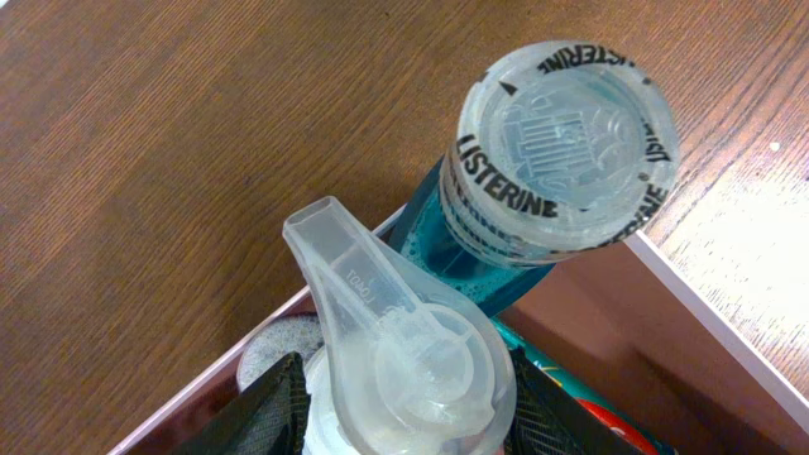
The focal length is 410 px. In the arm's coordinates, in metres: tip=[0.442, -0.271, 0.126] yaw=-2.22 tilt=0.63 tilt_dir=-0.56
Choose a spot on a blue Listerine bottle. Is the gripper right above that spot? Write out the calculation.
Blue Listerine bottle: pixel (563, 142)
Going straight down, the gripper lands at: (400, 373)
Gap right in the image ≈ 0.026 m
Gap up in the image ≈ 0.039 m
Image right, in the arm's axes = (cos(yaw), sin(yaw)) = (cos(-2.22), sin(-2.22)) = (-0.605, -0.797)
Image up, in the arm's axes = (-sin(yaw), cos(yaw)) = (0.797, -0.605)
Move = gap right * image right + gap up * image up = 0.026 * (-0.605, -0.797) + 0.039 * (0.797, -0.605) = (0.015, -0.044) m
Goal = tip + move = (0.442, -0.271) + (0.015, -0.044) = (0.457, -0.315) m
Distance to move = sqrt(0.015^2 + (-0.044)^2) = 0.046 m
Lined up (within 0.02 m)? 0.046 >= 0.02, so no
